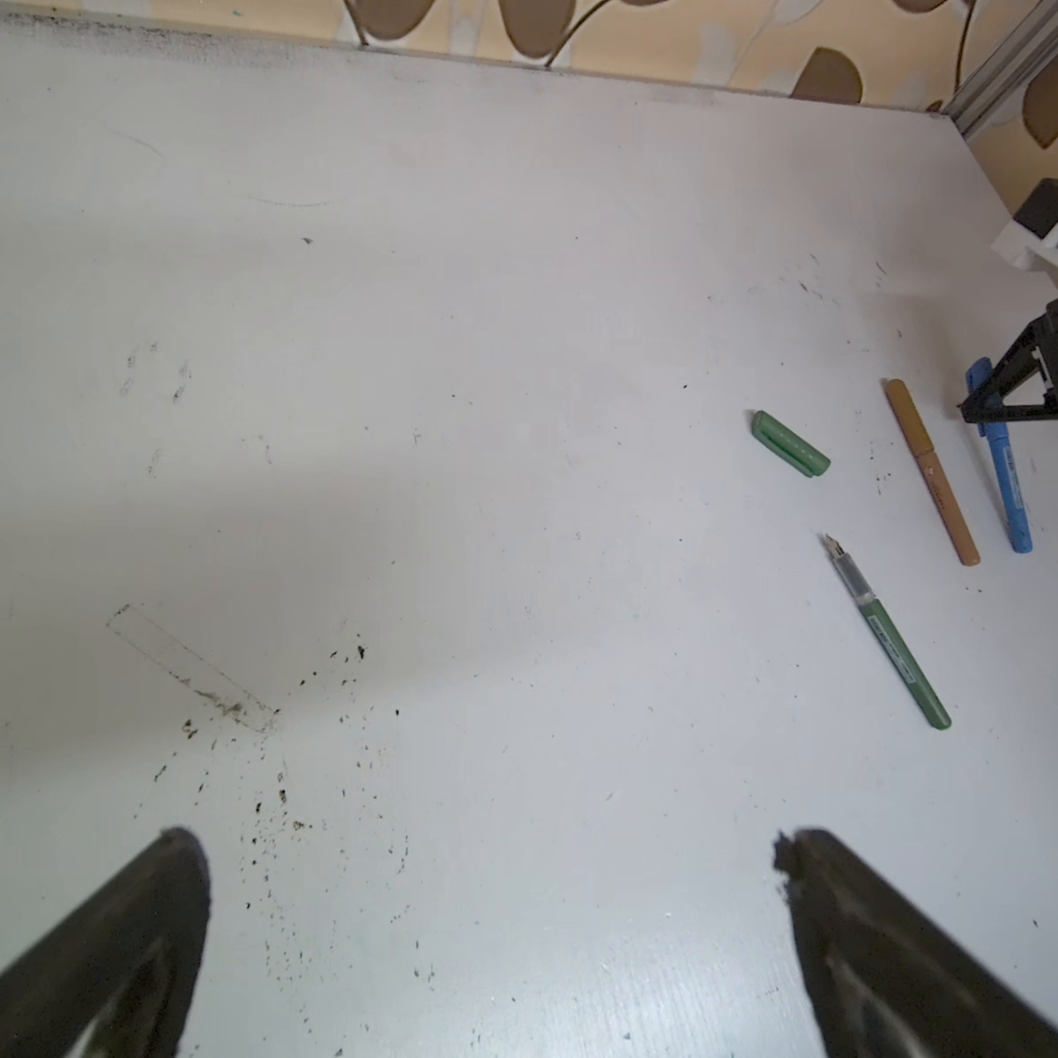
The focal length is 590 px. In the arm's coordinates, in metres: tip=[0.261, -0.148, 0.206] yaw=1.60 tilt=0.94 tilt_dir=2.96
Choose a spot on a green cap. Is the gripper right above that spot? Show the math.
Green cap: at (775, 435)
Spot straight below the gripper: (375, 846)
Offset right in the image: about 0.247 m
Offset up in the image: about 0.230 m
Image right, in the arm's axes = (cos(yaw), sin(yaw)) = (cos(1.60), sin(1.60)) = (-0.029, 1.000)
Image up, in the arm's axes = (-sin(yaw), cos(yaw)) = (-1.000, -0.029)
Move = offset right * image right + offset up * image up = 0.247 * (-0.029, 1.000) + 0.230 * (-1.000, -0.029) = (-0.237, 0.240) m
New position = tip + move = (0.261, -0.148) + (-0.237, 0.240) = (0.024, 0.092) m
Length of the move = sqrt((-0.237)^2 + 0.240^2) = 0.337 m
Lined up (within 0.02 m)? 0.337 >= 0.02, so no
